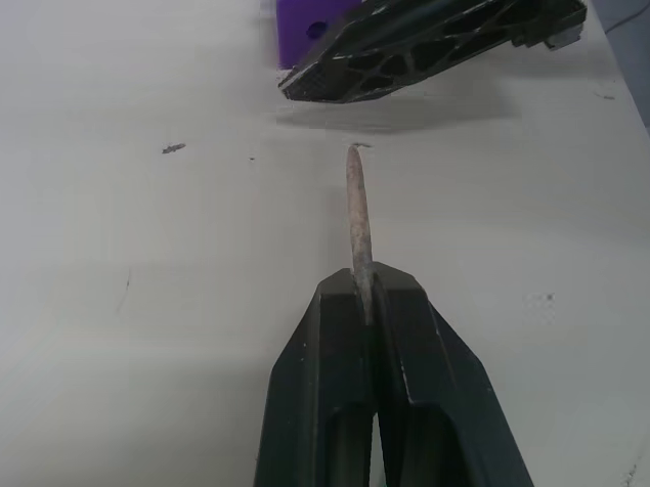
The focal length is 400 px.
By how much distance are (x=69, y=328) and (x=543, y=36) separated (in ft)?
0.51

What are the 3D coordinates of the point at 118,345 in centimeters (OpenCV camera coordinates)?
(-5.1, 2.5, 9.8)

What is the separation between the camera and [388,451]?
66 mm

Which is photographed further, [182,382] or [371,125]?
[371,125]

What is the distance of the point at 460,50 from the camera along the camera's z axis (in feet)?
0.39

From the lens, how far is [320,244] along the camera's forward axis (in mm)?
113

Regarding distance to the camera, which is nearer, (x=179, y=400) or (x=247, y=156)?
(x=179, y=400)

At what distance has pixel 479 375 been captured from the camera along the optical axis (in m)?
0.06

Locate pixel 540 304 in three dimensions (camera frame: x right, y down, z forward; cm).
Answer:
(5.9, 1.6, 10.8)

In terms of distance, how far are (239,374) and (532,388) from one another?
0.234 ft

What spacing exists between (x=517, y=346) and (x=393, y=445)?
2.17 inches

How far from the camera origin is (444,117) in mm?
138

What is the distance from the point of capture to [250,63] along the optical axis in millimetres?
147

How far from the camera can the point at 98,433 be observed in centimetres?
8.8

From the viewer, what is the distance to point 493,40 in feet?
0.39

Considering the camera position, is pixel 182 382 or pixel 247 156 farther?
pixel 247 156

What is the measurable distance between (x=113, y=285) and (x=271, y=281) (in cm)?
4.2

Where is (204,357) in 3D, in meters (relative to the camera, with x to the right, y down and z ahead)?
(-0.029, 0.027, 0.097)

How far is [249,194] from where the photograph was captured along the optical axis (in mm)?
121

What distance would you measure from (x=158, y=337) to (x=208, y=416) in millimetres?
24

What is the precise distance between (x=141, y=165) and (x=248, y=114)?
0.04 metres
